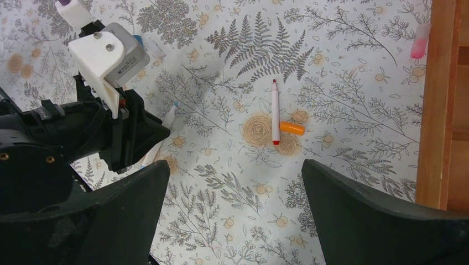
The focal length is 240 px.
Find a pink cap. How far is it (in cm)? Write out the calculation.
Pixel: (418, 47)
Edges: (417, 58), (424, 23)
Size in the image = sqrt((424 - 417)^2 + (58 - 23)^2) = 36 px
True size: about 4.3 cm
Depth = focal length * true size / size in the image = 240 * 4.3 / 36 = 28.7 cm
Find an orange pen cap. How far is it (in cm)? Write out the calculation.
Pixel: (292, 128)
Edges: (280, 125), (304, 131)
Size in the image = sqrt((304 - 280)^2 + (131 - 125)^2) = 25 px
True size: about 3.1 cm
Depth = focal length * true size / size in the image = 240 * 3.1 / 25 = 29.8 cm
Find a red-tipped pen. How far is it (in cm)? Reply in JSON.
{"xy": [275, 113], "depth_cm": 31.2}
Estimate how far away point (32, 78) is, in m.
0.447
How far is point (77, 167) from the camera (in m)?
0.393
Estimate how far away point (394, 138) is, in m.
0.279
